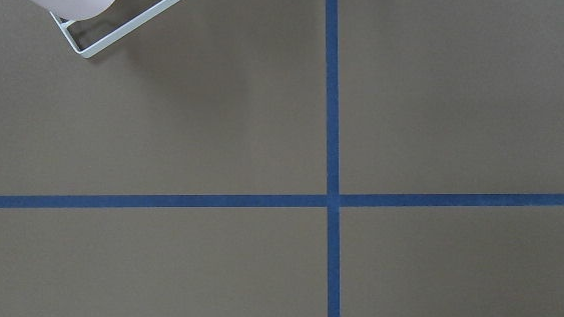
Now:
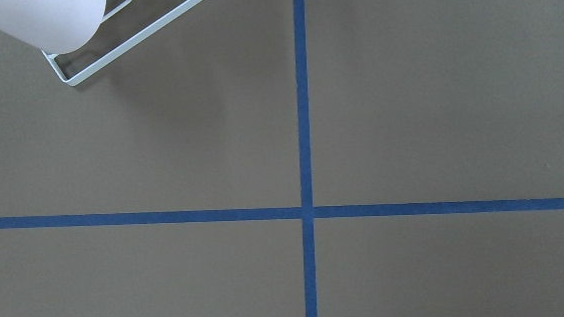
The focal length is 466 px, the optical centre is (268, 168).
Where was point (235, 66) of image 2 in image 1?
[261, 42]
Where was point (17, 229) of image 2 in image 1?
[24, 208]
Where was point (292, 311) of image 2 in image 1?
[313, 303]
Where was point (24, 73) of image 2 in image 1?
[34, 42]
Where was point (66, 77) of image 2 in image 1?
[80, 48]
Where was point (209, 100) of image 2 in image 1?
[232, 78]
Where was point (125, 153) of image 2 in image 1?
[141, 131]
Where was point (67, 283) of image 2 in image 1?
[76, 267]
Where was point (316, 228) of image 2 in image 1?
[341, 217]
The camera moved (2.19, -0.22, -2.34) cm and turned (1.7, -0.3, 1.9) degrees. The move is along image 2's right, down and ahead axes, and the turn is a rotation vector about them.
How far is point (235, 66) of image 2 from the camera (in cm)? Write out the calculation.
Match in image 1: (261, 42)
Lens distortion: small
Without the rotation = (261, 42) rotated by (-1.7, 0.3, -1.9) degrees = (260, 57)
Parallax in x = 260 - 235 = 25 px
Pixels from centre = 260 - 268 = -8 px
Depth = (focal length * move right - pixels from centre * move ahead) / parallax = (466 * 2.19 - (-8) * (-2.34)) / 25 = (1020.54 - 18.72) / 25 = 1001.82 / 25 = 40.1 cm
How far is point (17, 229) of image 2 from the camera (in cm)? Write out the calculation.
Match in image 1: (24, 208)
Lens distortion: small
Without the rotation = (24, 208) rotated by (-1.7, 0.3, -1.9) degrees = (28, 230)
Parallax in x = 28 - 17 = 11 px
Pixels from centre = 28 - 268 = -240 px
Depth = (focal length * move right - pixels from centre * move ahead) / parallax = (466 * 2.19 - (-240) * (-2.34)) / 11 = (1020.54 - 561.6) / 11 = 458.94 / 11 = 41.7 cm
